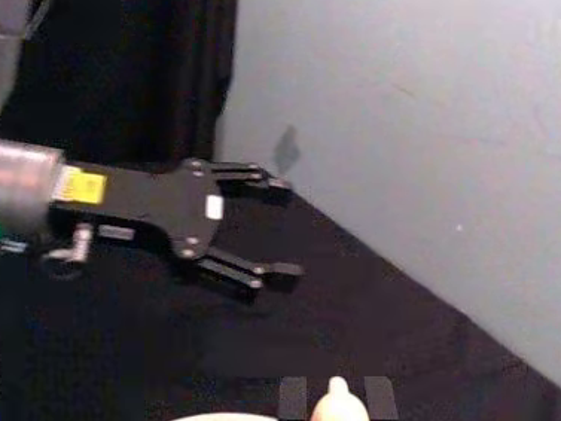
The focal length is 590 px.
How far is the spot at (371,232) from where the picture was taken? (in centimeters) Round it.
69 centimeters
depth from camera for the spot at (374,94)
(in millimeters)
665 millimeters
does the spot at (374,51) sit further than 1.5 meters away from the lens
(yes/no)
no
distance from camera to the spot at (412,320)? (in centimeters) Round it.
53 centimeters
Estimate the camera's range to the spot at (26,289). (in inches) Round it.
19 inches
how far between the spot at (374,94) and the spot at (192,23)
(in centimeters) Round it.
39 centimeters
